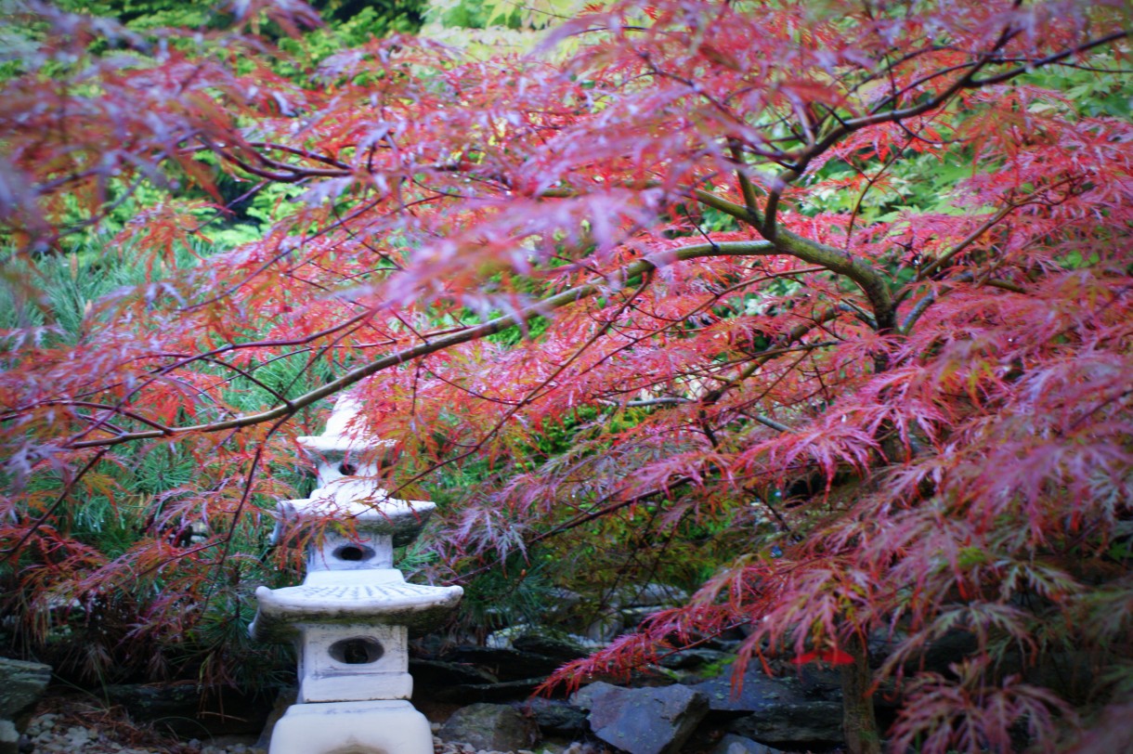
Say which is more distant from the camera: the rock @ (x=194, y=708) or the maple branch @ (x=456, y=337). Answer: the rock
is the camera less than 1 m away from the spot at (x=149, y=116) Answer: no
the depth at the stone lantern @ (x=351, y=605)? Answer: 2.44 m
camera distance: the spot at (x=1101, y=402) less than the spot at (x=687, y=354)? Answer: yes
